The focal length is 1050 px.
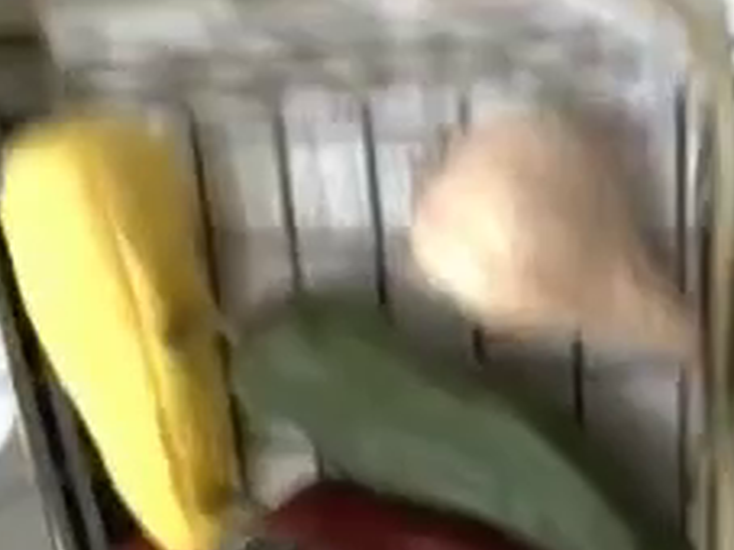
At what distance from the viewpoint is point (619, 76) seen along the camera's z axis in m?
0.231

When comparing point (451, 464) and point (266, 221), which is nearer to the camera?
point (451, 464)

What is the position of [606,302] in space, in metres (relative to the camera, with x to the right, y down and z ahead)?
(0.051, 0.006, 0.221)

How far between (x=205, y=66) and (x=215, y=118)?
0.042 feet

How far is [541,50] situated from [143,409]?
13.3 cm

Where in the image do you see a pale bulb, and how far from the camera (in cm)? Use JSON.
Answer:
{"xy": [538, 221], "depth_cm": 21.2}

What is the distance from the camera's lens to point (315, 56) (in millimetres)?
267

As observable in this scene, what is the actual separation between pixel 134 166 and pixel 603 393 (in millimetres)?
127

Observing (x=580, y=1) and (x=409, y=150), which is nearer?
(x=580, y=1)

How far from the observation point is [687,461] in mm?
240

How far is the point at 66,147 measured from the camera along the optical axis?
0.267m

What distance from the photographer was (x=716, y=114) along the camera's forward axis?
0.222m

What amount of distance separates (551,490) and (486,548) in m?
0.024

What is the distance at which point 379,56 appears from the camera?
258 millimetres

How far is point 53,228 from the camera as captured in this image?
0.272m

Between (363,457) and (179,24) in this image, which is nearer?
(363,457)

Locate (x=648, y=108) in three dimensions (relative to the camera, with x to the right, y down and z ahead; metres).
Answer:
(0.062, -0.036, 0.230)

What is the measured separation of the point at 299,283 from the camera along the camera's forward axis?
28.3 centimetres
